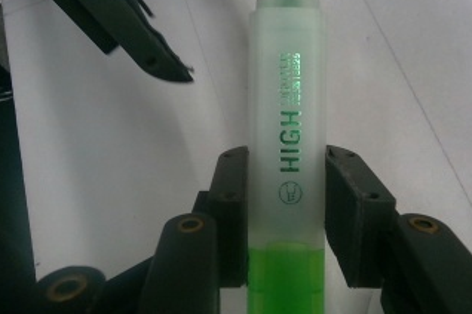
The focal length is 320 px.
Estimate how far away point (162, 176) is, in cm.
15.7
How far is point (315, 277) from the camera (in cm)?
8.2
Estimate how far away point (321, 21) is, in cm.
8.7
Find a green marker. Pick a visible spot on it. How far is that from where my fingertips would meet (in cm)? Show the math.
Where the fingertips would meet: at (283, 173), depth ≈ 11.2 cm
Green marker: at (287, 74), depth ≈ 8.4 cm
Ahead = object depth - fingertip depth = 8.4 - 11.2 = -2.8 cm
Right of the fingertips ≈ -0.1 cm
Down from the fingertips ≈ -2.8 cm
Total distance = √(ahead² + right² + down²) = √((-2.8)² + (-0.1)² + (-2.8)²) = 4.0 cm
